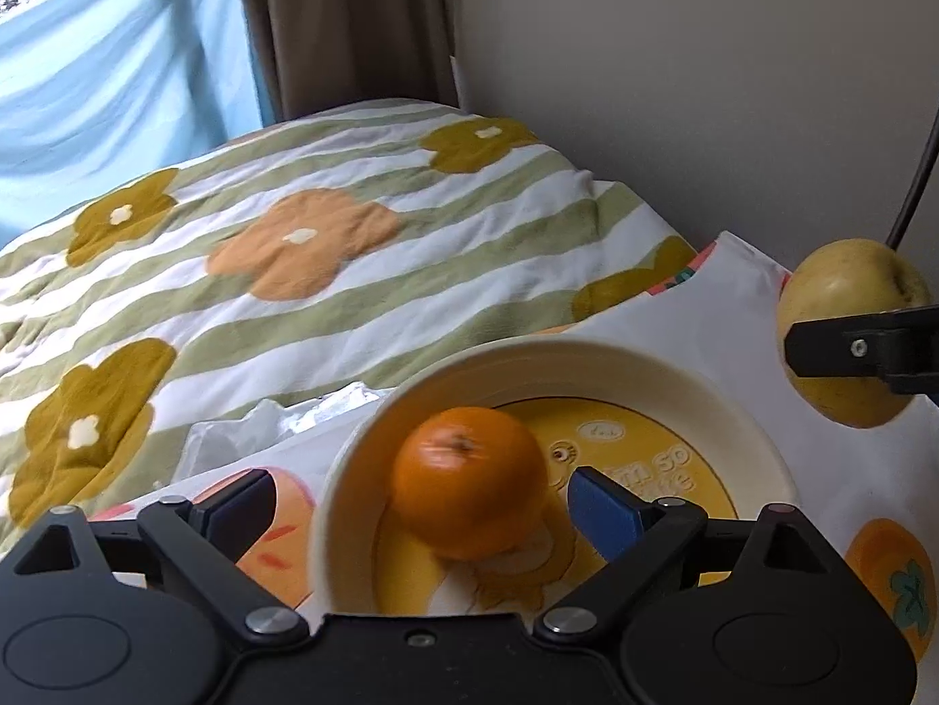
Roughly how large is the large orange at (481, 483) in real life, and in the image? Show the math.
Physical size: about 5.8 cm
Opposite edges: (392, 483), (547, 483)
Size in the image = 547 - 392 = 155 px
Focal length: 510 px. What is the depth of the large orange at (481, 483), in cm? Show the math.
Depth = focal length * physical size / size in the image = 510 * 5.8 / 155 = 19.1 cm
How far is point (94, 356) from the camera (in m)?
0.594
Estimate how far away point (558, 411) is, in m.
0.243
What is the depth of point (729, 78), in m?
0.581
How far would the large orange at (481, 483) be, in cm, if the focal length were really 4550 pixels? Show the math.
Depth = focal length * physical size / size in the image = 4550 * 5.8 / 155 = 170.3 cm
